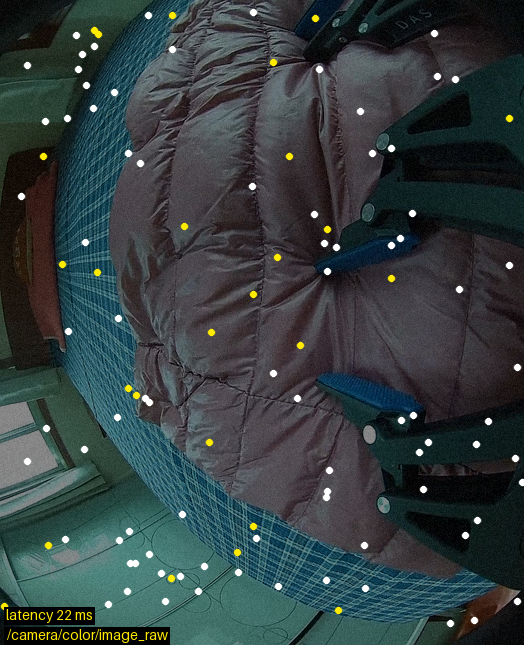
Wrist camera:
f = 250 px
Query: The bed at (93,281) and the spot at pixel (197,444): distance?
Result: Around 40.9 centimetres.
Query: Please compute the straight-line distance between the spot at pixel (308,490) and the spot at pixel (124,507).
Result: 246.0 centimetres or so.
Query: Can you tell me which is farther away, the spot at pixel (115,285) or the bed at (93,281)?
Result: The more distant is the bed at (93,281).
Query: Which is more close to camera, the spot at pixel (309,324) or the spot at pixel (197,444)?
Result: I'd say the spot at pixel (309,324).
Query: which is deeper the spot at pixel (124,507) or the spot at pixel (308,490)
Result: My answer is the spot at pixel (124,507).
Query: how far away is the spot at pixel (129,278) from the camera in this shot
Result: 17.9 centimetres from the camera.
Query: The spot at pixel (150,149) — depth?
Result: The camera is 13.9 centimetres from the spot at pixel (150,149).
